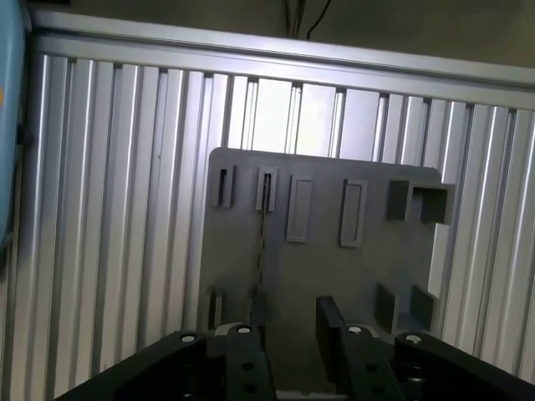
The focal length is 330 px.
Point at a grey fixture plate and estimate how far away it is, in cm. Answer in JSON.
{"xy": [349, 223], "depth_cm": 28.6}
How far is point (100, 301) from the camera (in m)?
0.298
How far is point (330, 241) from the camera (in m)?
0.293
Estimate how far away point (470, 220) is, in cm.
30.5
